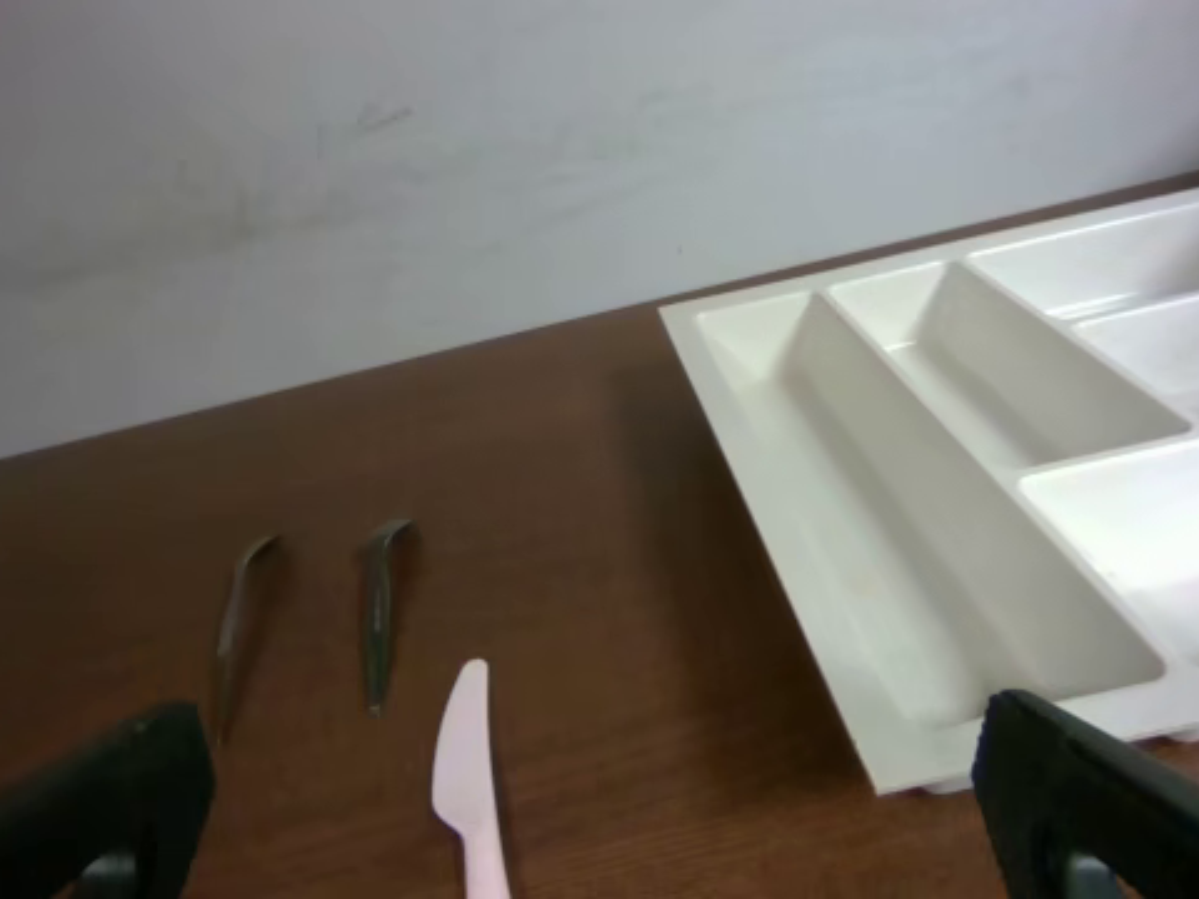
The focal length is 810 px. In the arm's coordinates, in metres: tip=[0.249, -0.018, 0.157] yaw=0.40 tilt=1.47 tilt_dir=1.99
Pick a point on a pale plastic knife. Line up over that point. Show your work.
Pale plastic knife: pixel (460, 775)
Where the gripper would land: below the picture
Error right in the picture ≈ -0.080 m
Error up in the picture ≈ 0.123 m
Picture right, in the arm's axes = (cos(yaw), sin(yaw)) = (cos(0.40), sin(0.40)) = (0.921, 0.389)
Picture up, in the arm's axes = (-sin(yaw), cos(yaw)) = (-0.389, 0.921)
Move = error right · picture right + error up · picture up = -0.080 · (0.921, 0.389) + 0.123 · (-0.389, 0.921) = (-0.122, 0.082) m
Goal = tip + move = (0.249, -0.018) + (-0.122, 0.082) = (0.127, 0.064) m
Length of the move = √((-0.122)² + 0.082²) = 0.147 m
Lined up already (within 0.02 m)? 0.147 ≥ 0.02, so no
